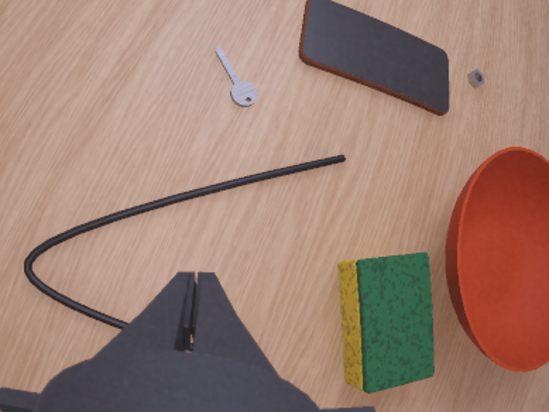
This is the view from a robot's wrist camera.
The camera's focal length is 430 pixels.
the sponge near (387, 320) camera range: 28.0 cm.
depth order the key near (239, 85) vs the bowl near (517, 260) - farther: The bowl.
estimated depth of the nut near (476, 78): 39.4 cm.
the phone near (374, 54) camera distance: 34.7 cm.
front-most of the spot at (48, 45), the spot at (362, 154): The spot at (48, 45).
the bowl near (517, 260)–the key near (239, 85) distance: 30.2 cm.
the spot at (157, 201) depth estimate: 27.4 cm.
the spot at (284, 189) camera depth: 30.9 cm.
